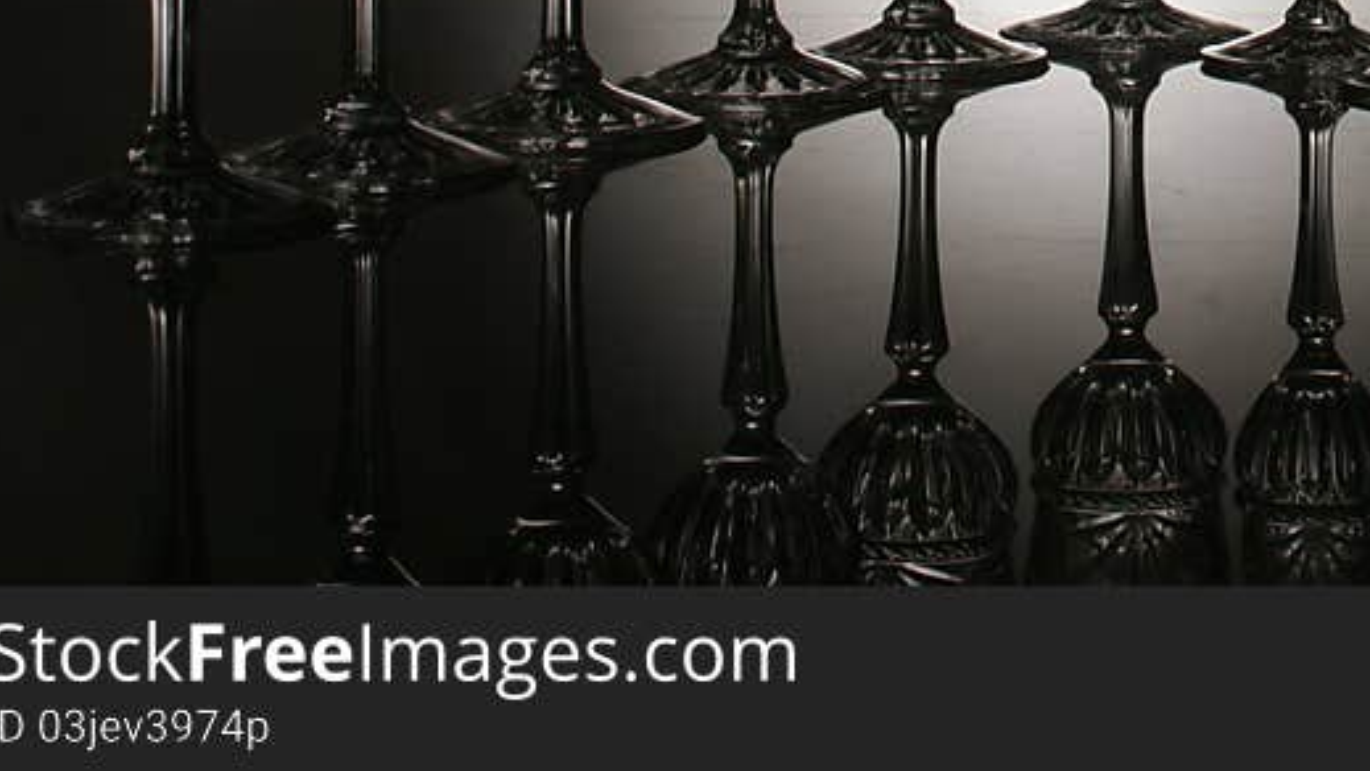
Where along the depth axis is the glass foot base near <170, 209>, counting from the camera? 38.2 in
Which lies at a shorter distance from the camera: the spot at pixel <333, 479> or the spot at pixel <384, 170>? the spot at pixel <333, 479>
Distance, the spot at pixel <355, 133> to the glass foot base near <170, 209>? 2.8 in
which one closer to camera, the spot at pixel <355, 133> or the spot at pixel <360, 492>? the spot at pixel <360, 492>
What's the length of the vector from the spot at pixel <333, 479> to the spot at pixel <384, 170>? 9.1 in
